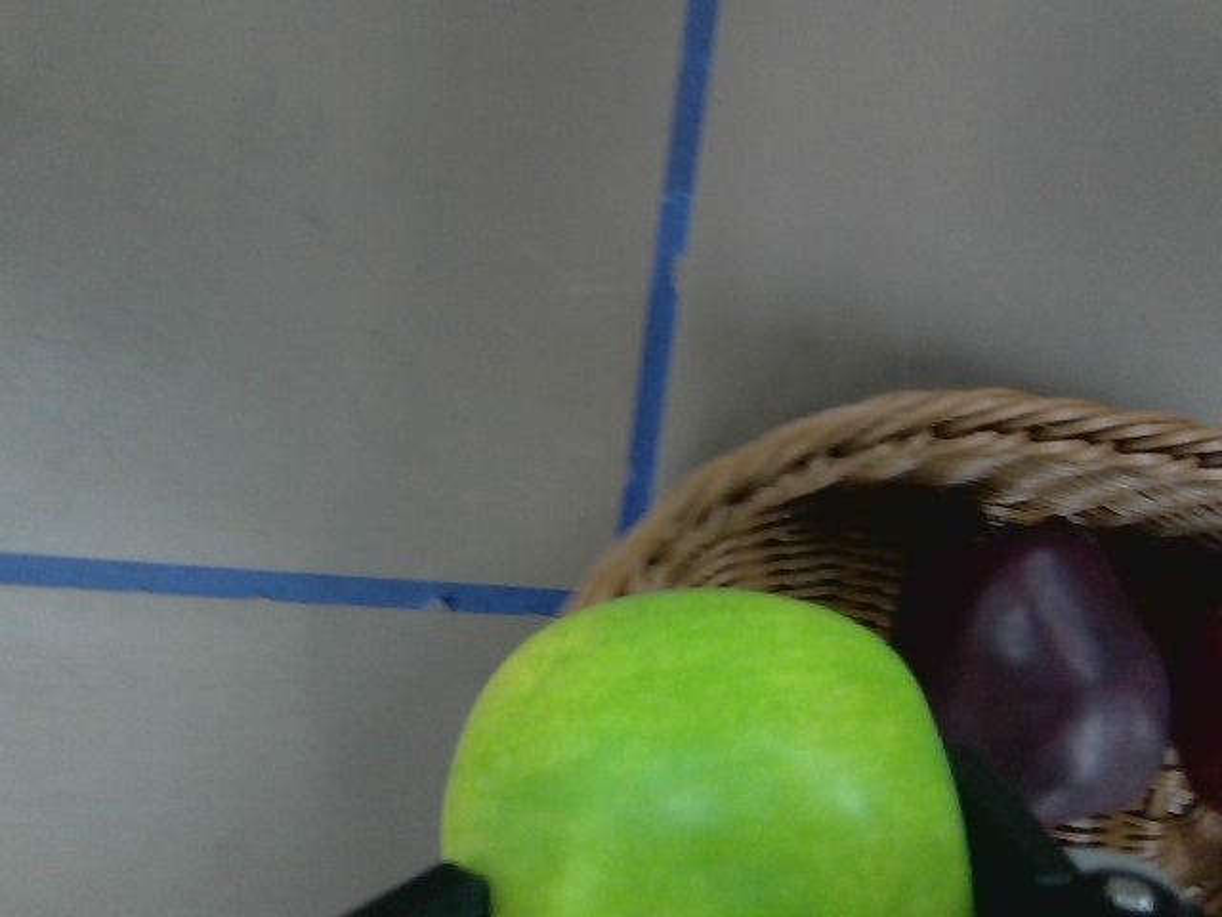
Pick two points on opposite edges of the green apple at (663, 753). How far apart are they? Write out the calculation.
Real size: about 7.9 cm
Edges: (457, 753), (944, 753)
Size in the image = 944 - 457 = 487 px
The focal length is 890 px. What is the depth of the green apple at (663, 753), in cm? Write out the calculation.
Distance = focal length * real size / size in the image = 890 * 7.9 / 487 = 14.4 cm
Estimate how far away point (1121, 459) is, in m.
0.236
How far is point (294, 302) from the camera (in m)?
0.268
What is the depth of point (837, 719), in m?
0.136
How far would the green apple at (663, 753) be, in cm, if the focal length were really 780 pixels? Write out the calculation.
Distance = focal length * real size / size in the image = 780 * 7.9 / 487 = 12.7 cm
